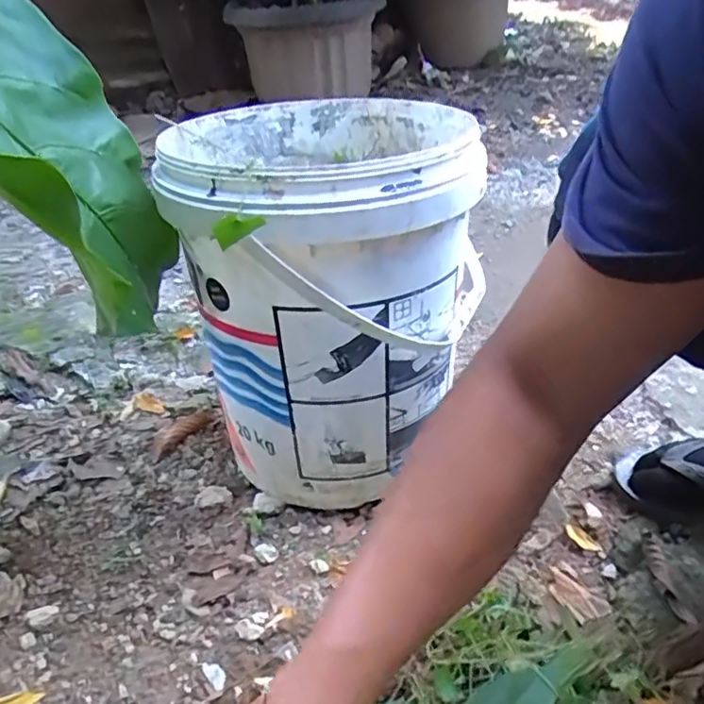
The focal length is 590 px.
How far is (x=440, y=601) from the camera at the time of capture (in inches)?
12.82

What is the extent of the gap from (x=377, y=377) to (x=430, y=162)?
19.6cm

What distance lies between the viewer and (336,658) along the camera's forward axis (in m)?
0.31

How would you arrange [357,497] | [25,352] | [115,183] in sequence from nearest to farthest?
[115,183] < [357,497] < [25,352]

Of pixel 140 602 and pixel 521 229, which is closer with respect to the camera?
pixel 140 602

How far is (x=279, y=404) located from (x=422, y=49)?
1996 millimetres

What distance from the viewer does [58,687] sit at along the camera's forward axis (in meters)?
0.48

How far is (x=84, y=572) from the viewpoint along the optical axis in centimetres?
58.4

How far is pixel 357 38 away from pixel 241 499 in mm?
1567

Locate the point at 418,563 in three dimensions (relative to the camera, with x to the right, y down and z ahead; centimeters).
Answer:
(3.7, 11.7, 32.6)

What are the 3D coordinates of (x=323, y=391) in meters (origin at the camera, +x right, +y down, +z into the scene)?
(-0.027, 0.036, 0.546)

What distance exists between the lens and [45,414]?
0.76 m

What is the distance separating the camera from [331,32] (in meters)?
1.66

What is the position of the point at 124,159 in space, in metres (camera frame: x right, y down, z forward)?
(-0.196, -0.165, 0.510)

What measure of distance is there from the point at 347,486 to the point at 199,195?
12.91 inches

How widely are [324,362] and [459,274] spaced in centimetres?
15.8

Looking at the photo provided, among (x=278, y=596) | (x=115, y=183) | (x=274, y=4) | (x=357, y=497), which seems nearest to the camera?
(x=115, y=183)

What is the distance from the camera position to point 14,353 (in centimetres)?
81.8

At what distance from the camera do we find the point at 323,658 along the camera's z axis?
30.6cm

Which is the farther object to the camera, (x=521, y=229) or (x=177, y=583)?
(x=521, y=229)

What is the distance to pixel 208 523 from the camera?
63.4 centimetres

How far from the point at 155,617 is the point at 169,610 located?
0.045 feet

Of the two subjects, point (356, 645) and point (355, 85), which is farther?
point (355, 85)
